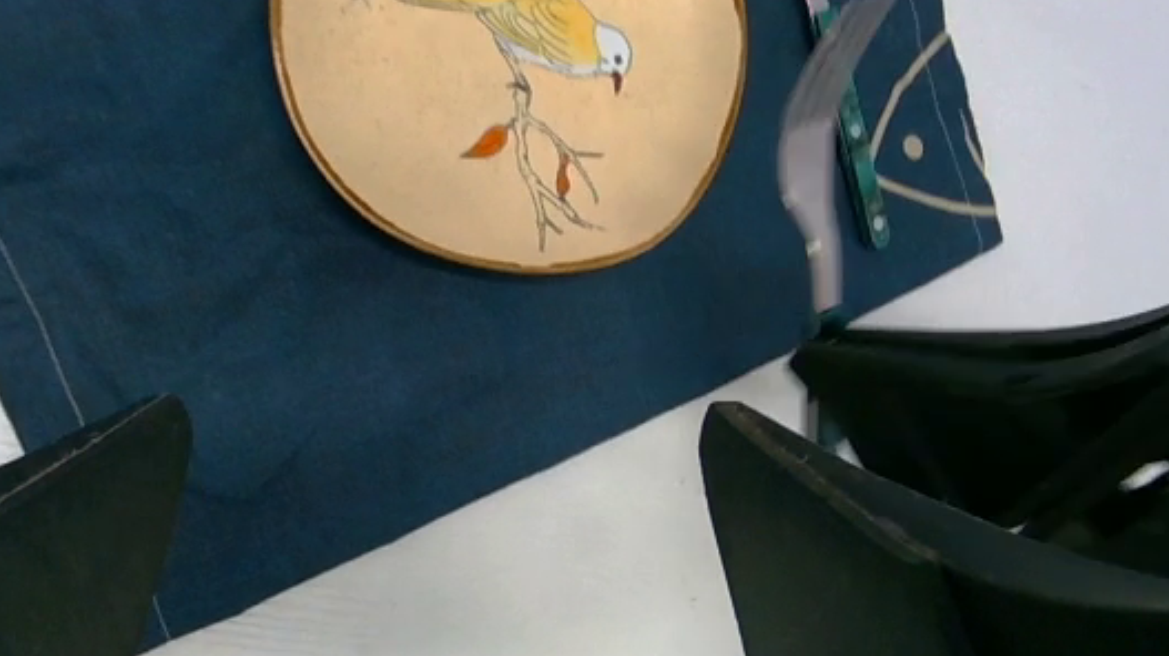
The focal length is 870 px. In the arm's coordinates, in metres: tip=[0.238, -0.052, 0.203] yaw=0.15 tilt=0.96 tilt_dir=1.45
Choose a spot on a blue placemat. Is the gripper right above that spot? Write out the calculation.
Blue placemat: at (112, 216)
Going straight down, the gripper lands at: (284, 373)
Gap right in the image ≈ -0.060 m
Gap up in the image ≈ 0.056 m
Image right, in the arm's axes = (cos(yaw), sin(yaw)) = (cos(0.15), sin(0.15)) = (0.989, 0.149)
Image up, in the arm's axes = (-sin(yaw), cos(yaw)) = (-0.149, 0.989)
Move = gap right × image right + gap up × image up = -0.060 × (0.989, 0.149) + 0.056 × (-0.149, 0.989) = (-0.068, 0.046) m
New position = tip + move = (0.238, -0.052) + (-0.068, 0.046) = (0.170, -0.006) m
Distance to move = √((-0.068)² + 0.046²) = 0.082 m
Lined up (within 0.02 m)? 0.082 ≥ 0.02, so no
